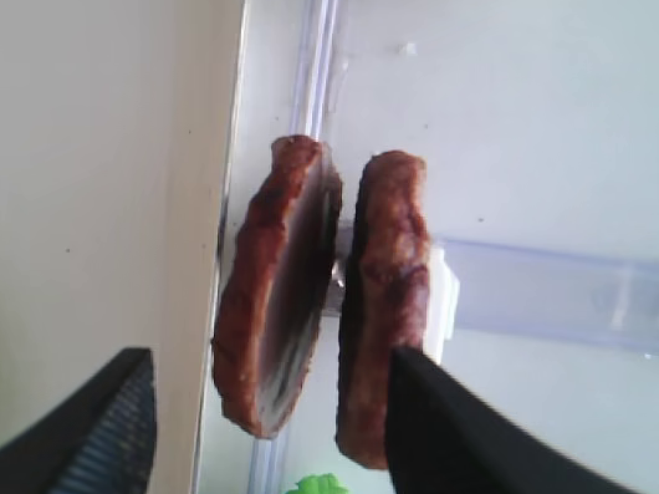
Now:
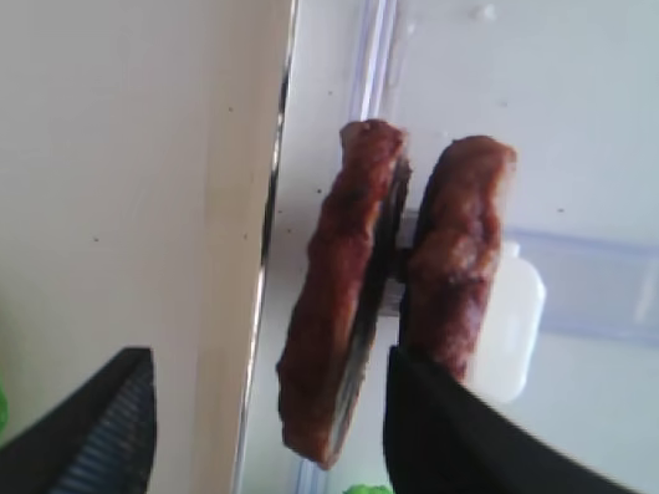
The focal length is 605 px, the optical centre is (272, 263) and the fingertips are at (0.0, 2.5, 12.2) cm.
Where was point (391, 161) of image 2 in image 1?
[307, 166]
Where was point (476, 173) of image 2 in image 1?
[396, 181]
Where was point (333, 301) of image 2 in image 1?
[254, 281]
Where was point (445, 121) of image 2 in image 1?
[375, 139]
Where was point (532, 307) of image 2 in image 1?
[451, 300]
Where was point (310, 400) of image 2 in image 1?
[236, 366]
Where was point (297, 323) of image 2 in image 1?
[225, 300]
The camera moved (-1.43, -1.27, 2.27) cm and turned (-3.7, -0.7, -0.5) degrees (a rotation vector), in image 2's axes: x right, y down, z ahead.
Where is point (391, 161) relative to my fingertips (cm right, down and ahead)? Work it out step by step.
In image 1: (307, 166)
Lens distortion: small
With the camera's turn undone = (307, 166) rotated by (3.7, 0.7, 0.5) degrees = (316, 126)
Shift in x = 316 - 391 = -75 px
Pixels from centre = 316 - 272 = 44 px
Depth = (focal length · move right - pixels from centre · move ahead) / shift = (605 · (-1.43) - 44 · 2.27) / (-75) = (-865.15 - 99.88) / (-75) = -965.03 / (-75) = 12.9 cm
Right of the camera = (x - centre x) · depth / focal length = (391 - 272) · 12.9 / 605 = 2.5 cm
Down from the camera = (y - centre y) · depth / focal length = (161 - 263) · 12.9 / 605 = -2.2 cm
Offset = (right, down, depth) - fingertips = (2.5, -2.2, 12.9) - (0.0, 2.5, 12.2) = (2.5, -4.7, 0.7) cm
Between the fingers? no
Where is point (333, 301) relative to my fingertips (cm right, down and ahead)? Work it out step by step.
In image 1: (254, 281)
Lens distortion: small
With the camera's turn undone = (254, 281) rotated by (3.7, 0.7, 0.5) degrees = (261, 242)
Shift in x = 261 - 333 = -72 px
Pixels from centre = 261 - 272 = -11 px
Depth = (focal length · move right - pixels from centre · move ahead) / shift = (605 · (-1.43) - (-11) · 2.27) / (-72) = (-865.15 - (-24.97)) / (-72) = -840.18 / (-72) = 11.7 cm
Right of the camera = (x - centre x) · depth / focal length = (333 - 272) · 11.7 / 605 = 1.2 cm
Down from the camera = (y - centre y) · depth / focal length = (301 - 263) · 11.7 / 605 = 0.7 cm
Offset = (right, down, depth) - fingertips = (1.2, 0.7, 11.7) - (0.0, 2.5, 12.2) = (1.2, -1.8, -0.5) cm
Between the fingers? no
